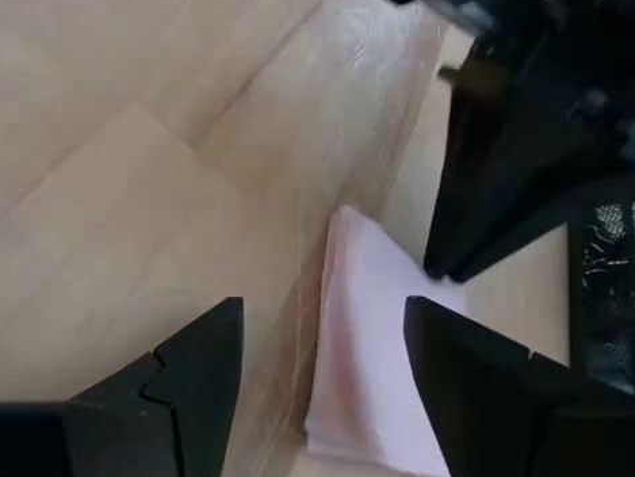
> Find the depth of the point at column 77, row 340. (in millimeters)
Roughly 83 mm
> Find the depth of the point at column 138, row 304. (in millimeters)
Roughly 94 mm
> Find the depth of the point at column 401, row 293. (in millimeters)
Roughly 165 mm
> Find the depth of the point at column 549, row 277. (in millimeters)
Roughly 280 mm
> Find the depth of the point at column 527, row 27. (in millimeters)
Roughly 125 mm
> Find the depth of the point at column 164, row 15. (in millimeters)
Roughly 118 mm
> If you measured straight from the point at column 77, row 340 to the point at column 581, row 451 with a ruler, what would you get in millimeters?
Roughly 84 mm
